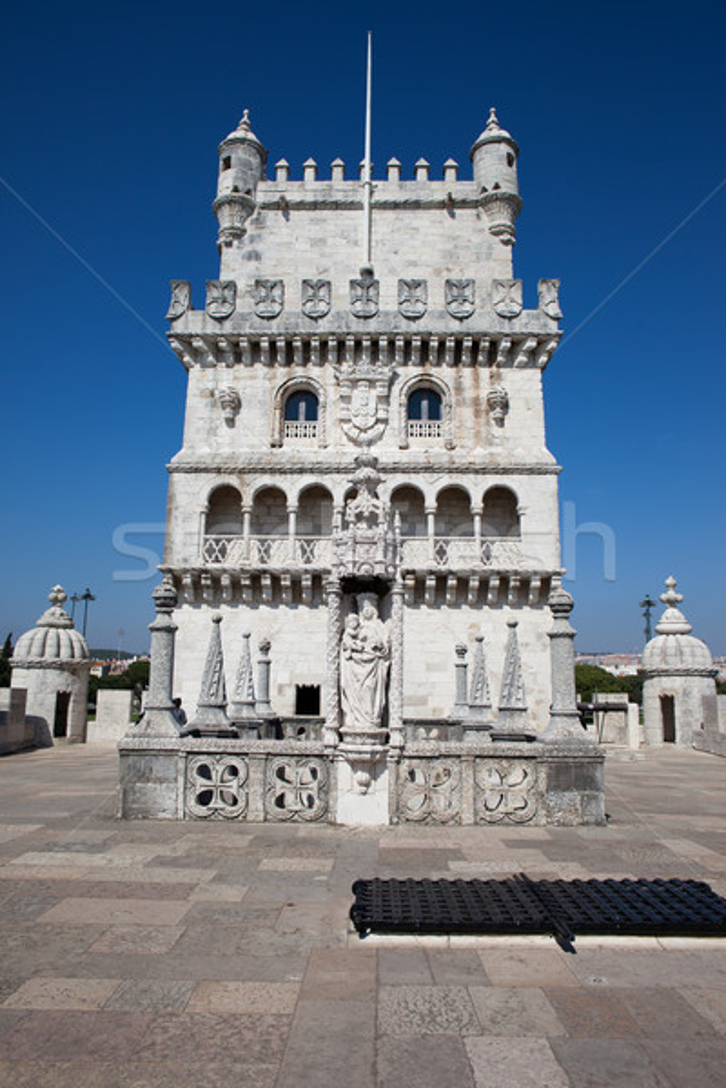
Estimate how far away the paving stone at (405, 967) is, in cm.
489.8
